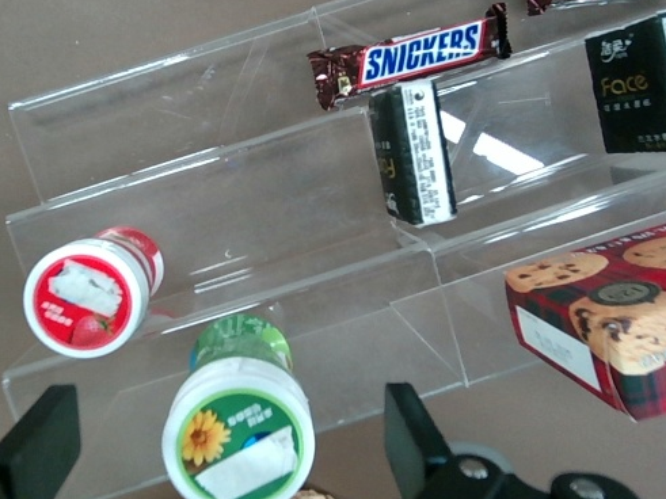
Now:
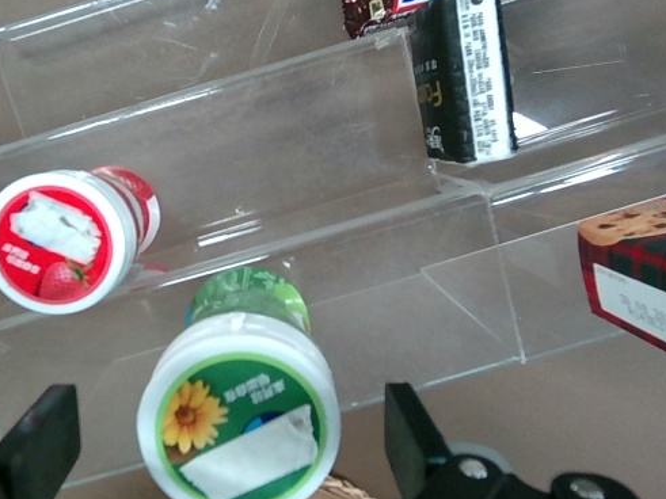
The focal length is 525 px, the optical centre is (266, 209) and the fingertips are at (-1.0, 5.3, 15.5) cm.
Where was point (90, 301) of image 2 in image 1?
[113, 347]
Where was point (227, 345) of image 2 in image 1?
[228, 383]
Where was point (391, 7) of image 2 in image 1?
[356, 83]
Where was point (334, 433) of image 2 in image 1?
[310, 448]
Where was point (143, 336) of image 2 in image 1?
[154, 372]
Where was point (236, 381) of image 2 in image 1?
[236, 410]
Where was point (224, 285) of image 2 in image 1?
[222, 333]
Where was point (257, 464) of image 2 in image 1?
[252, 472]
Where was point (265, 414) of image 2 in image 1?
[258, 434]
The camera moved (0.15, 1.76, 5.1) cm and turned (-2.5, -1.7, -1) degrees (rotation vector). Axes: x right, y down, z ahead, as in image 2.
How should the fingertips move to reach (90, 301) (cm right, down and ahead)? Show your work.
Match in image 1: (113, 347)
Lens distortion: small
Without the rotation = (113, 347) rotated by (2.5, 1.7, 1) degrees = (129, 319)
Parallax in x = 129 − 90 = 39 px
Pixels from centre = 129 − 266 = -137 px
Depth = (focal length × move right − pixels from centre × move ahead) ÷ parallax = (525 × 0.15 − (-137) × 5.1) ÷ 39 = (78.75 − (-698.7)) ÷ 39 = 777.45 ÷ 39 = 19.9 cm
Right of the camera = (x − centre x) × depth ÷ focal length = (90 − 266) × 19.9 ÷ 525 = -6.7 cm
Down from the camera = (y − centre y) × depth ÷ focal length = (301 − 209) × 19.9 ÷ 525 = 3.5 cm
Offset = (right, down, depth) − fingertips = (-6.7, 3.5, 19.9) − (-1.0, 5.3, 15.5) = (-5.7, -1.8, 4.4) cm
Between the fingers? no
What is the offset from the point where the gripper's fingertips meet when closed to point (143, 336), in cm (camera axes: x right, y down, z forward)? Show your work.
Match in image 1: (154, 372)
Lens distortion: small
Without the rotation = (154, 372) rotated by (2.5, 1.7, 1) degrees = (169, 345)
Parallax in x = 169 − 143 = 26 px
Pixels from centre = 169 − 266 = -97 px
Depth = (focal length × move right − pixels from centre × move ahead) ÷ parallax = (525 × 0.15 − (-97) × 5.1) ÷ 26 = (78.75 − (-494.7)) ÷ 26 = 573.45 ÷ 26 = 22.1 cm
Right of the camera = (x − centre x) × depth ÷ focal length = (143 − 266) × 22.1 ÷ 525 = -5.2 cm
Down from the camera = (y − centre y) × depth ÷ focal length = (336 − 209) × 22.1 ÷ 525 = 5.3 cm
Offset = (right, down, depth) − fingertips = (-5.2, 5.3, 22.1) − (-1.0, 5.3, 15.5) = (-4.2, 0.0, 6.6) cm
Between the fingers? no
